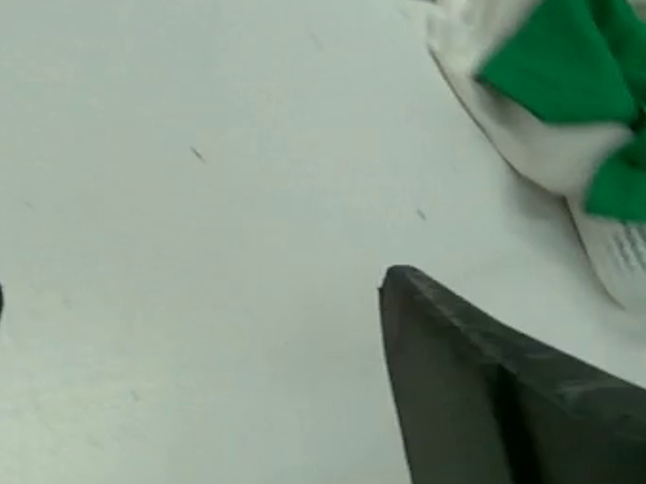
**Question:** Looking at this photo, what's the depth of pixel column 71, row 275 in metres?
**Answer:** about 0.403 metres

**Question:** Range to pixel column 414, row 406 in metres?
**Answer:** about 0.132 metres

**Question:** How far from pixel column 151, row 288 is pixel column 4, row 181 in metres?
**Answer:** about 0.104 metres

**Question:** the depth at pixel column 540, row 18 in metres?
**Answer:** about 0.701 metres

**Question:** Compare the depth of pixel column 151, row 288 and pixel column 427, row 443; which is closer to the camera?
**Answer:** pixel column 427, row 443

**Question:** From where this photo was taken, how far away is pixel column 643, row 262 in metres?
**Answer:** about 0.693 metres

